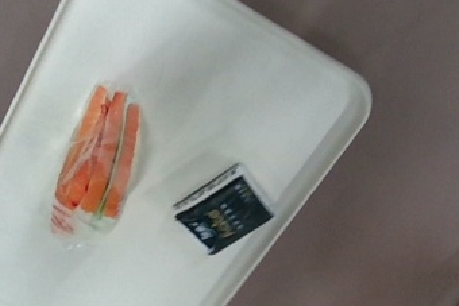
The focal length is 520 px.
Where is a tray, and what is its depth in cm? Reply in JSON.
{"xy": [201, 61], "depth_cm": 42.5}
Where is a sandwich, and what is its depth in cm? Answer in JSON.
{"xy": [99, 161], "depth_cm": 37.7}
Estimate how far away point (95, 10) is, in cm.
40.3
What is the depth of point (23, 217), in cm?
47.6
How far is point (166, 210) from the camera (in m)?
0.482
